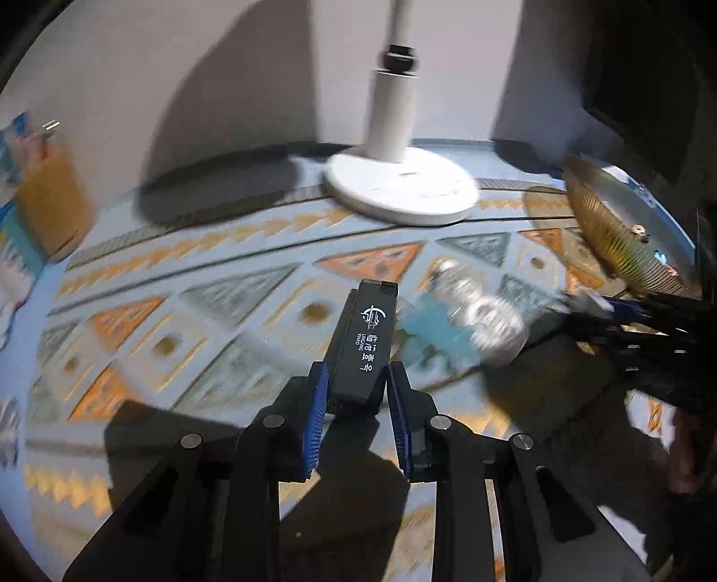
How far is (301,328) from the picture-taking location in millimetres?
155

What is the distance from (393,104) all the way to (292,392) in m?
0.26

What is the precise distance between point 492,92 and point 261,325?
420 mm

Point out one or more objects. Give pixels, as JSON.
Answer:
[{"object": "blue label", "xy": [441, 328]}]

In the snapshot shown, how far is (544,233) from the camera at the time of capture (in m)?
0.24

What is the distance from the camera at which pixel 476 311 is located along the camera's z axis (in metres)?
0.15

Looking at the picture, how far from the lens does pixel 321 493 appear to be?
3.97 inches

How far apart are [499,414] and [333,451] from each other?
91 millimetres

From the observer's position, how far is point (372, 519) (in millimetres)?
94

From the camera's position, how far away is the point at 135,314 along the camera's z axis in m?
0.15

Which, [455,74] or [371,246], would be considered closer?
[371,246]

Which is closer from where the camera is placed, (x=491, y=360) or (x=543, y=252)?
(x=491, y=360)

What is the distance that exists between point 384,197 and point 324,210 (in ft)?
0.17

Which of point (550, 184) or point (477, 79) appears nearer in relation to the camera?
point (477, 79)

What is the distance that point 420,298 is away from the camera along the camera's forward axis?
0.17m

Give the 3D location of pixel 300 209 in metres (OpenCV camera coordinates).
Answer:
(-0.047, -0.078, 0.228)

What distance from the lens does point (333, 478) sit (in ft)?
0.35

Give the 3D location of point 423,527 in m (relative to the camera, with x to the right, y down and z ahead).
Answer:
(0.031, 0.105, 0.091)
